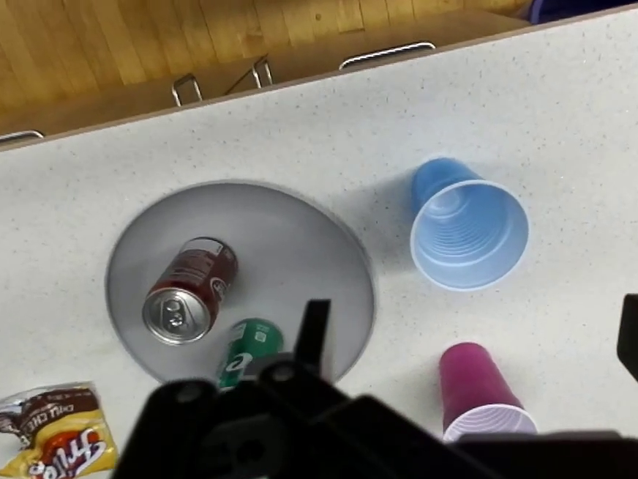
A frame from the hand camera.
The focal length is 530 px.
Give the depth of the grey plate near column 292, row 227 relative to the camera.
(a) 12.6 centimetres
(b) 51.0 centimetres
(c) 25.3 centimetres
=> b
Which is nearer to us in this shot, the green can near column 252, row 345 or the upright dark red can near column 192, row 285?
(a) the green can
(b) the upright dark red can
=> b
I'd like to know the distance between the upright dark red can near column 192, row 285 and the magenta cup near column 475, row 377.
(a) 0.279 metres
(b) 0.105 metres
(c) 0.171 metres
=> a
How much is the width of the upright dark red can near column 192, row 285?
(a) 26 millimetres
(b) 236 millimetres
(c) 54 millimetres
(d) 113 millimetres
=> c
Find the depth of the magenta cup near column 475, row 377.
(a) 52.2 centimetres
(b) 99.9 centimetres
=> a
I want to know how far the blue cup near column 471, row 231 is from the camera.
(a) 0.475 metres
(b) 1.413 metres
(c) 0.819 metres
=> a
